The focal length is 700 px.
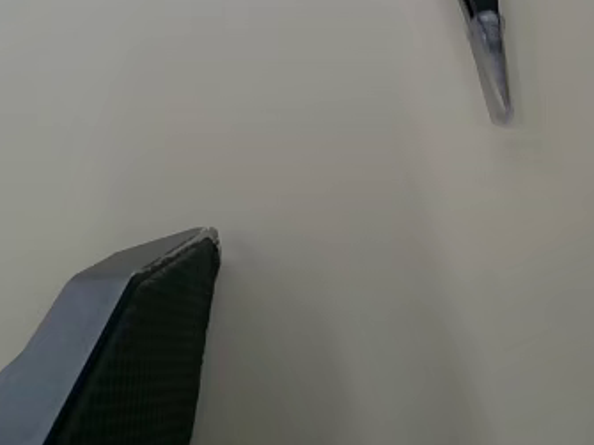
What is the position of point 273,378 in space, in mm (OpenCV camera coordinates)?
(-3, 21, 97)

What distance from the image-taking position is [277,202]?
11.0 centimetres

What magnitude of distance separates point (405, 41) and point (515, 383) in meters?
0.065

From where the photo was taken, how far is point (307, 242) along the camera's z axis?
0.348ft

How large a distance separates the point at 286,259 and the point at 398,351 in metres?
0.021

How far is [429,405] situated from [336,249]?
0.026 meters

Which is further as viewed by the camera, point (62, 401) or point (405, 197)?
point (405, 197)

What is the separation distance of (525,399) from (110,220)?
0.066 meters

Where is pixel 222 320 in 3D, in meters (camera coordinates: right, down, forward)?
(-0.010, 0.014, 0.101)

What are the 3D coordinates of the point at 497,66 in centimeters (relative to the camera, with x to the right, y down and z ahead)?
(3.6, -2.8, 12.0)

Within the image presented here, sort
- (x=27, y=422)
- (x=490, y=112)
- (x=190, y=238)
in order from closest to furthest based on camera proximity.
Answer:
1. (x=27, y=422)
2. (x=190, y=238)
3. (x=490, y=112)

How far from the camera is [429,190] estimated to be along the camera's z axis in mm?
107

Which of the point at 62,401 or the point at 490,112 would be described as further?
the point at 490,112

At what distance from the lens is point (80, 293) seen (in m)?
0.075

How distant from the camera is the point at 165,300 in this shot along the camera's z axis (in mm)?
82

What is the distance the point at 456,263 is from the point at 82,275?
0.051 metres

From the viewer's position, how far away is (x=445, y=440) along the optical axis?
0.301ft

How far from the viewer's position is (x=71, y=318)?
0.236 feet

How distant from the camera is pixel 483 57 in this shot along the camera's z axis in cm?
12.2

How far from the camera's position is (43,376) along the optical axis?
66 millimetres

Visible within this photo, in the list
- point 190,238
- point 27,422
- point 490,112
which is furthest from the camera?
point 490,112

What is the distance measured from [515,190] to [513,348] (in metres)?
0.029
